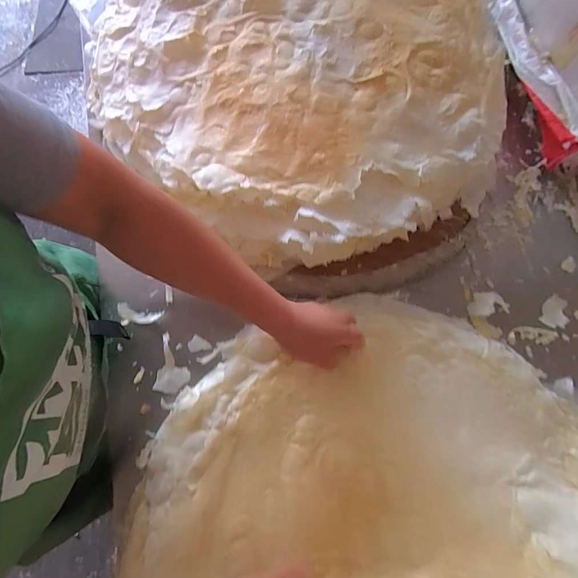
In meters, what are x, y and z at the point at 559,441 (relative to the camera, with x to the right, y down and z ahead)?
(0.355, 0.197, 0.548)

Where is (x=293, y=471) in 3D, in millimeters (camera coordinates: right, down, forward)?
(4, 234, 511)

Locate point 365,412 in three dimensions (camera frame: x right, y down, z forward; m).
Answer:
(0.101, 0.162, 0.527)

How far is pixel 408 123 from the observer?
538 mm

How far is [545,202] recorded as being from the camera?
638 mm

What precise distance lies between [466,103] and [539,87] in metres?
0.178

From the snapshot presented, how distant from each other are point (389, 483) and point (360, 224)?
1.105 feet

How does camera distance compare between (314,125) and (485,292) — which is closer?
(314,125)

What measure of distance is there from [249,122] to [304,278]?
0.809 feet

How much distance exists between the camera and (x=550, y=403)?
0.563 m

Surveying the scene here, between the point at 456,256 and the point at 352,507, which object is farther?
the point at 456,256

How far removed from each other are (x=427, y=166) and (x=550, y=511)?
457 mm

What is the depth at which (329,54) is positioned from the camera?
549 millimetres

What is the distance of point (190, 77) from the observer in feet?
1.727

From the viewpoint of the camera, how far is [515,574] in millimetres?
479

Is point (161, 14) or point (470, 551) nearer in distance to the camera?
point (470, 551)

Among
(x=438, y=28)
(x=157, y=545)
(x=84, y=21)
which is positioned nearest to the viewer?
(x=157, y=545)

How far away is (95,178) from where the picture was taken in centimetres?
27.4

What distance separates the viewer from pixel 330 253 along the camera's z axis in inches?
20.90

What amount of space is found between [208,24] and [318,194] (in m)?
0.349

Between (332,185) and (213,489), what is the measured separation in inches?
16.81

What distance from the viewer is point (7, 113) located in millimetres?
204

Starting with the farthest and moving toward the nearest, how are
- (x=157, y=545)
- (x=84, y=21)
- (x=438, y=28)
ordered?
1. (x=84, y=21)
2. (x=438, y=28)
3. (x=157, y=545)
